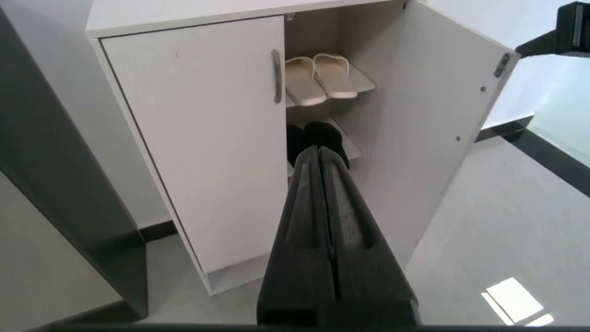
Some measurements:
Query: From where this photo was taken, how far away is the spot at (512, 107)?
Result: 1381 millimetres.
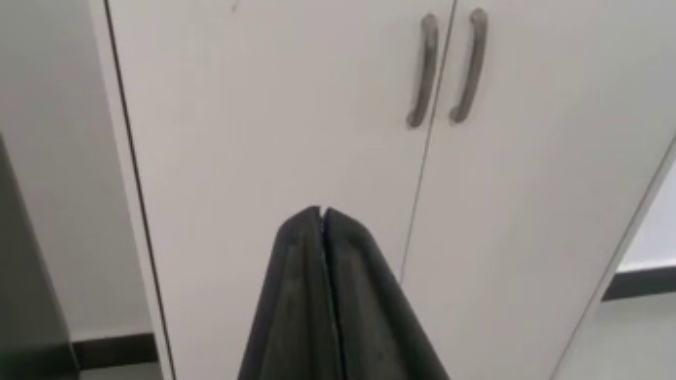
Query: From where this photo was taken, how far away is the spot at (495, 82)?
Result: 551 millimetres.
